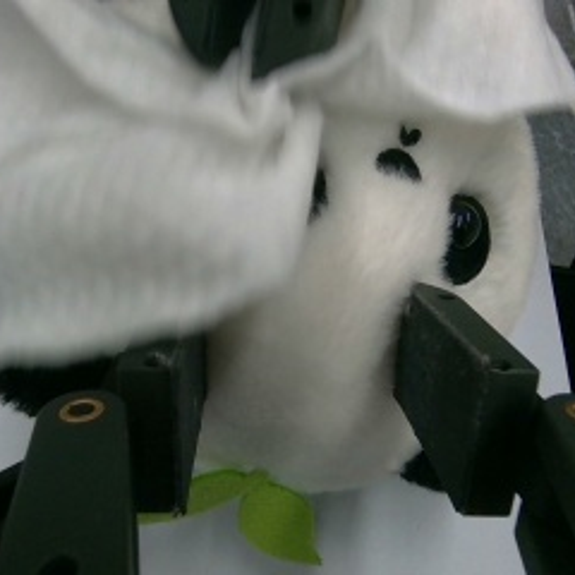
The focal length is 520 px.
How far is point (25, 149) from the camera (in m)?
0.086
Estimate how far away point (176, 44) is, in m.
0.085
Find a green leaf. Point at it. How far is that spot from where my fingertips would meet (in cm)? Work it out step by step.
Where the fingertips would meet: pixel (300, 321), depth ≈ 11.4 cm
Green leaf: pixel (276, 511), depth ≈ 14.0 cm
Ahead = object depth - fingertip depth = 14.0 - 11.4 = 2.6 cm
Right of the fingertips ≈ -0.4 cm
Down from the fingertips ≈ 5.3 cm
Distance = √(ahead² + right² + down²) = √(2.6² + (-0.4)² + 5.3²) = 5.9 cm
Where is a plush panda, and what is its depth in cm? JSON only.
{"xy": [183, 197], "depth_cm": 7.7}
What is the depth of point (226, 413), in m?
0.112
